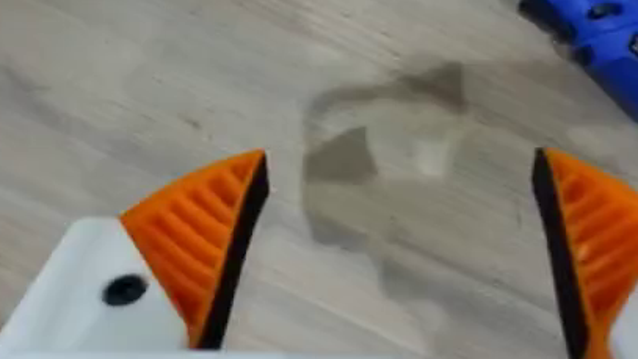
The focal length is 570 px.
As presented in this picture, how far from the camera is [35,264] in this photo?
0.391 m

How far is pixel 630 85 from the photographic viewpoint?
9.85 inches

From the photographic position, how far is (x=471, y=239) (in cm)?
34.0

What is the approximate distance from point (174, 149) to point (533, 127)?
0.217m

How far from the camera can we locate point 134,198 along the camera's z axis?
1.225 ft

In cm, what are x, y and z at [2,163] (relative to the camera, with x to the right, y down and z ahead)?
(-19.6, -1.1, 38.3)

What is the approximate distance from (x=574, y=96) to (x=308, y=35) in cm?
16.0

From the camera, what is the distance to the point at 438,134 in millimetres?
333

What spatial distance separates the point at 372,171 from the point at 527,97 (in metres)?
0.101

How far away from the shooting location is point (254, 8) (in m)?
0.339

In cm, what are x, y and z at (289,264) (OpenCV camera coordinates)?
(-1.7, 5.2, 36.3)

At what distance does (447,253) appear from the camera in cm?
34.4

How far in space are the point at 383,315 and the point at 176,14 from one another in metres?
0.221

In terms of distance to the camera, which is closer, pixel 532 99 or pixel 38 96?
pixel 532 99

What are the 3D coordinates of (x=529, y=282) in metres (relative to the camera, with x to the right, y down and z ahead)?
(0.126, 0.062, 0.339)

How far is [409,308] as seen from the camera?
0.354 meters

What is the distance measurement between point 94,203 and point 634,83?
31.7 centimetres

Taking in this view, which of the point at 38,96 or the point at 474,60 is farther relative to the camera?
the point at 38,96

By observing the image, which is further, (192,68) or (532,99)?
(192,68)

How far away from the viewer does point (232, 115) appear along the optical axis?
1.156 feet

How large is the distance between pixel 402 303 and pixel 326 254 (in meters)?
0.055
